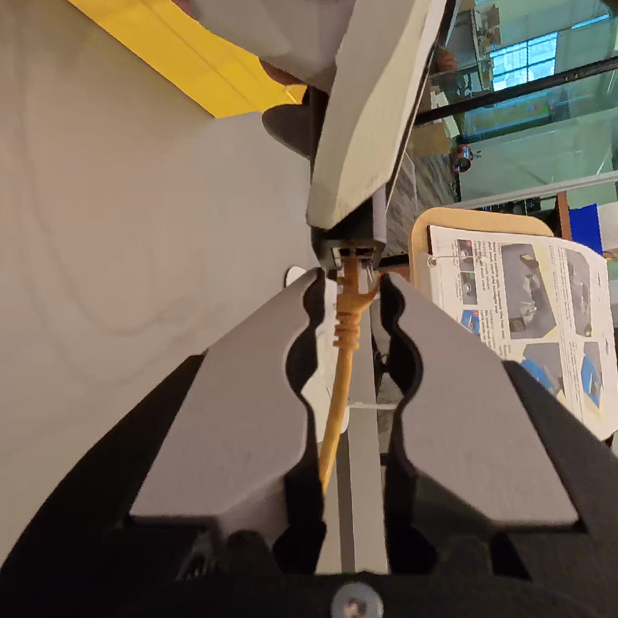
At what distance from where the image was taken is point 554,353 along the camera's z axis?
20.90 inches

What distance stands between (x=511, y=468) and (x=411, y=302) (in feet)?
0.17

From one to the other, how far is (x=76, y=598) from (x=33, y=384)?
9.76 inches

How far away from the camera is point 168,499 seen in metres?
0.07

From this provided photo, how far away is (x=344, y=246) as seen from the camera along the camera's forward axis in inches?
4.71

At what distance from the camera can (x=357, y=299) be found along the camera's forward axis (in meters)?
0.14

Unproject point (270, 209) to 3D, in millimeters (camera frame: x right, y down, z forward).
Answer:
(-41, -120, 528)

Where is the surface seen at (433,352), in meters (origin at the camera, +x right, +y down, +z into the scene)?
(0.029, 0.010, 0.093)

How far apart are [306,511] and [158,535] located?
0.084 feet

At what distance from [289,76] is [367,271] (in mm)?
91

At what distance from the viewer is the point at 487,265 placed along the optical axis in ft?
1.71

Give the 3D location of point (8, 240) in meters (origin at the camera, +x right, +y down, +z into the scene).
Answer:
(-0.169, -0.039, 0.267)

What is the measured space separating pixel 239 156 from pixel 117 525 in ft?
1.53

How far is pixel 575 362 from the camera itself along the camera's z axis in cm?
54.2

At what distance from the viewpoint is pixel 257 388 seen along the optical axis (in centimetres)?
8.7

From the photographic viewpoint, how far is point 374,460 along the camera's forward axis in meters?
0.73

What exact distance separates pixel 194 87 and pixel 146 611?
430mm

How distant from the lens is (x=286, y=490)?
6.9cm
